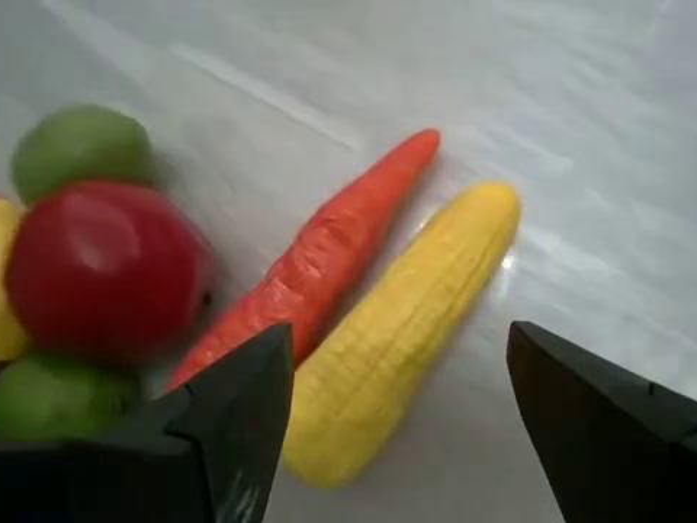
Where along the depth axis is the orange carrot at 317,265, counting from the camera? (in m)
0.167 m
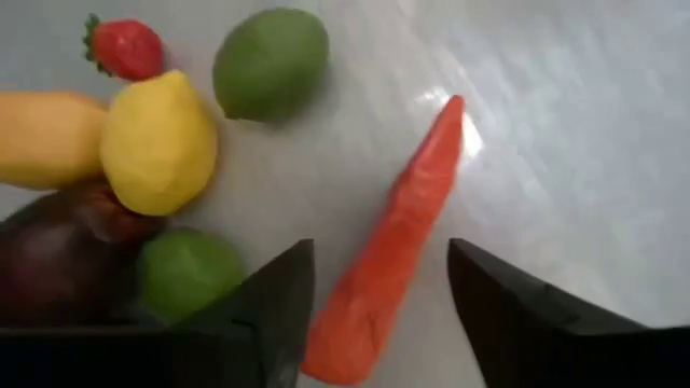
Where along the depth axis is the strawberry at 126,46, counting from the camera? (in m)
0.174 m
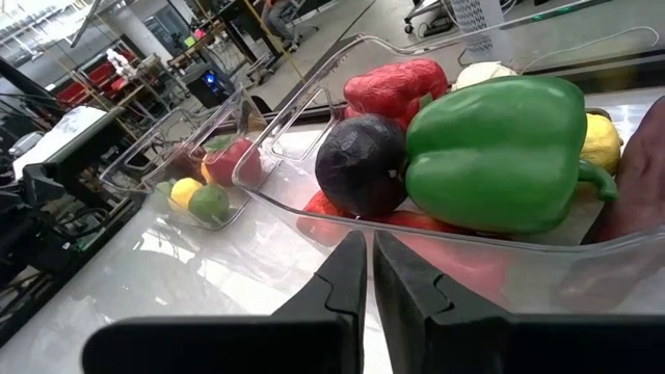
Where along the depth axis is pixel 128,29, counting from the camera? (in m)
3.826 m
